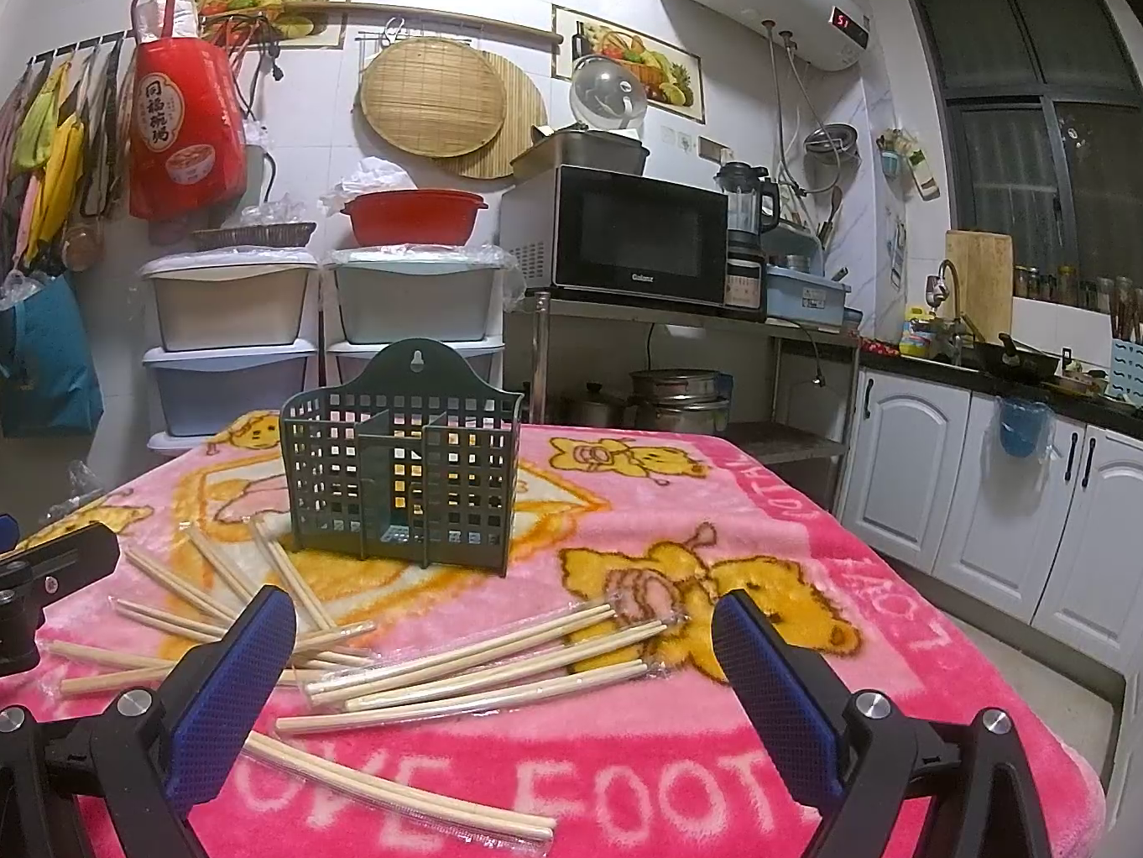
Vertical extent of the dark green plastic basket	14.3 centimetres
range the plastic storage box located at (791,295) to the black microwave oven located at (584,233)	74.8 centimetres
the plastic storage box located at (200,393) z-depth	83.4 centimetres
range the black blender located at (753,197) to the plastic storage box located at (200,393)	138.4 centimetres
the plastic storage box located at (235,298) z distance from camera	81.2 centimetres
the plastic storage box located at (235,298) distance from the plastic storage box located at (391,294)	29.1 centimetres
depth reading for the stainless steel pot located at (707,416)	116.7 centimetres
